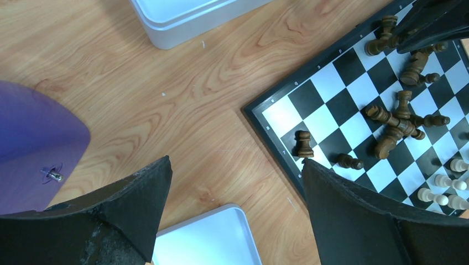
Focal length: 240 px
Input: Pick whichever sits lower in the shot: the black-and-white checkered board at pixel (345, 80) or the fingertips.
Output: the fingertips
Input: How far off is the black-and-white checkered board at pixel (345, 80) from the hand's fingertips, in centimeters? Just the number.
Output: 18.1
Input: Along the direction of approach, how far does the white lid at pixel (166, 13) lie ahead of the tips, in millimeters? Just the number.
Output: 102
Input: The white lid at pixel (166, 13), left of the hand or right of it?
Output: left
